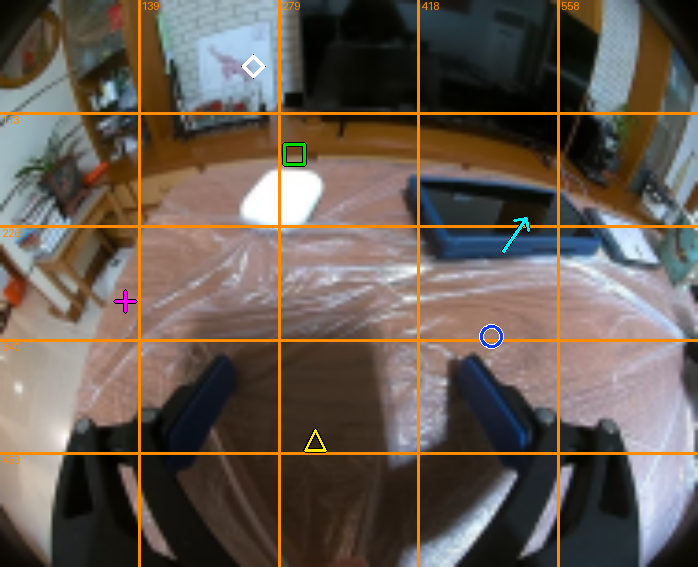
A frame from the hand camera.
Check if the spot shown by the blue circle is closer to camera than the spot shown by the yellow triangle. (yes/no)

no

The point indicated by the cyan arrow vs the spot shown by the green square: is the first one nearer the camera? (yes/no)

yes

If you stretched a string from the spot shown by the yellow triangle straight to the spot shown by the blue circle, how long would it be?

~9.4 cm

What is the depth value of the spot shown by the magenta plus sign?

~12.4 cm

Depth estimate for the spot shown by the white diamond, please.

~92.0 cm

